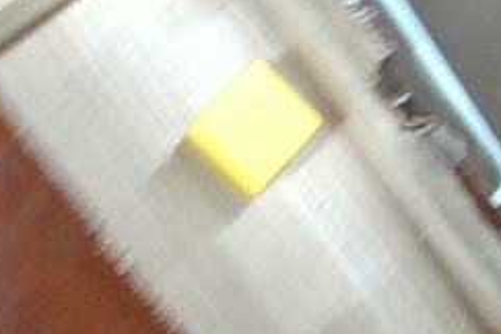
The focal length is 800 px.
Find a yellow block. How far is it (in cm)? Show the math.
Pixel: (252, 128)
Endpoints: (216, 94), (287, 166)
Size in the image = sqrt((287 - 216)^2 + (166 - 94)^2) = 101 px
Actual size: about 6.5 cm
Depth = focal length * actual size / size in the image = 800 * 6.5 / 101 = 51.5 cm
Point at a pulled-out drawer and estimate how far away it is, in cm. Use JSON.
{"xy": [368, 320], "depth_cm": 59.4}
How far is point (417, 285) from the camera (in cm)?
59.7
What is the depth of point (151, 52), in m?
0.570
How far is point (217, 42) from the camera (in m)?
0.573
